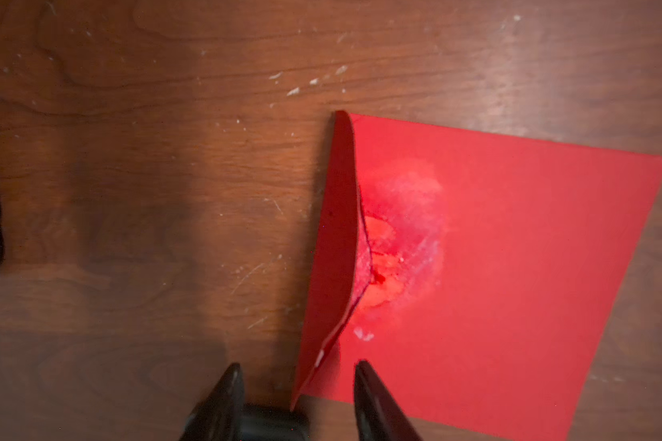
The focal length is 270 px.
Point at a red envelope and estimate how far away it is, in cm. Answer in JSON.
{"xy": [479, 233], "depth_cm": 13.9}
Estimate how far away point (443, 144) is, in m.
0.142
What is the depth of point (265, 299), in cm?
17.1
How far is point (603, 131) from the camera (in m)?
0.134
